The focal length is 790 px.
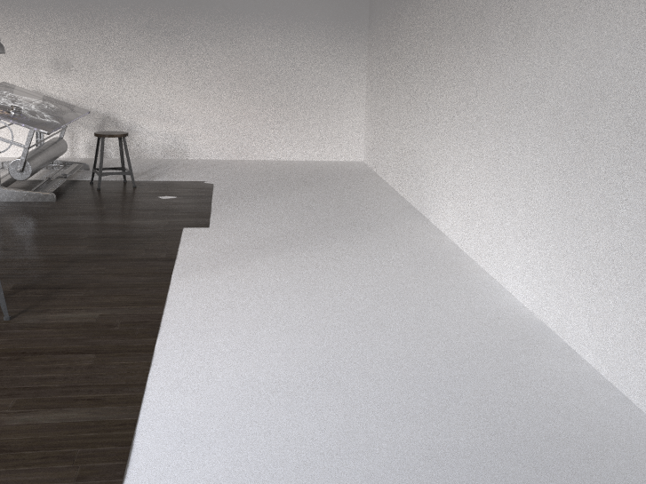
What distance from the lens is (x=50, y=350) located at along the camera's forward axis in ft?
12.3

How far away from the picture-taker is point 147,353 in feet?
12.2

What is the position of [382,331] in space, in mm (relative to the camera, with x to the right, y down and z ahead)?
(307, 459, 4053)

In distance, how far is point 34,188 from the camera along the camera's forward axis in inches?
284

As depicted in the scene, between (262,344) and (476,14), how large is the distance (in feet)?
9.36

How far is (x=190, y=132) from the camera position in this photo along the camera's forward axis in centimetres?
955

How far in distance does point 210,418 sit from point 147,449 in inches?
11.9

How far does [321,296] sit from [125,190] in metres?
3.59

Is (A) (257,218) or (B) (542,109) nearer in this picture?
(B) (542,109)

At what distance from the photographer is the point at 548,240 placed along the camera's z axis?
4.14 m

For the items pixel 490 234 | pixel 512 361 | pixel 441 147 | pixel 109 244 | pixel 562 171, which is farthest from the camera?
pixel 441 147

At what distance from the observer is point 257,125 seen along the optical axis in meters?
9.62

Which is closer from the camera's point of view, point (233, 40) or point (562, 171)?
point (562, 171)

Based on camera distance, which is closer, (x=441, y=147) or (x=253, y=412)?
(x=253, y=412)

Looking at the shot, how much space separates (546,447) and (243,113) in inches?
286

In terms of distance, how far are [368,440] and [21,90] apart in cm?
673

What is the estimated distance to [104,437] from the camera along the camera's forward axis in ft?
9.68

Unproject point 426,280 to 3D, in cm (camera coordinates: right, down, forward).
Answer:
(65, 24, 494)

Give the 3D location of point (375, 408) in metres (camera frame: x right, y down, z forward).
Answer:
(0.21, 0.67, 3.20)

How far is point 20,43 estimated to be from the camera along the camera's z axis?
9086 millimetres

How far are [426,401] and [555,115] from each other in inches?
67.3

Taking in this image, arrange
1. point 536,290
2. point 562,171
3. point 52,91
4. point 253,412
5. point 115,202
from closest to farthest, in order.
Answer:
point 253,412 < point 562,171 < point 536,290 < point 115,202 < point 52,91

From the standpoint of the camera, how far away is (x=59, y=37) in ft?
29.9
